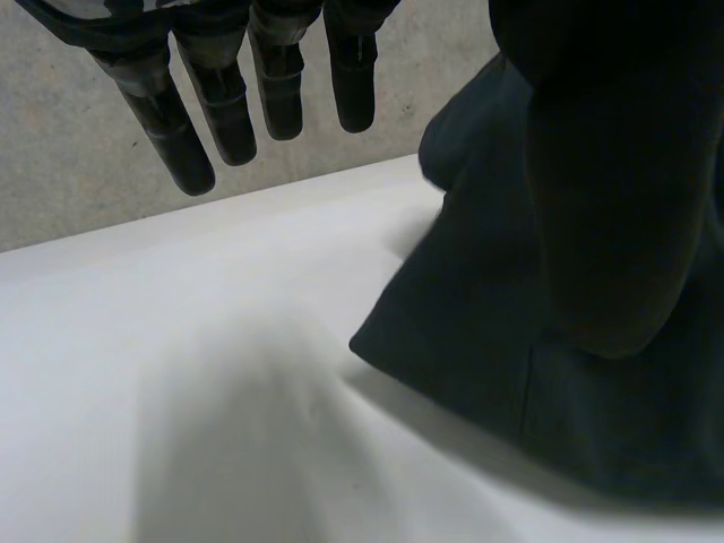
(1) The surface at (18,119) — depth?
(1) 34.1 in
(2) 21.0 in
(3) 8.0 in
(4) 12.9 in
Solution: 2
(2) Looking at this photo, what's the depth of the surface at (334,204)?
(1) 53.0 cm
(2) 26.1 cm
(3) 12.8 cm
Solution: 1
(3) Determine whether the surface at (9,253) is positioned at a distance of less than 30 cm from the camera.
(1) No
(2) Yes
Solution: 1
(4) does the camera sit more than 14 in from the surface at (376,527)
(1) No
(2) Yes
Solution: 1
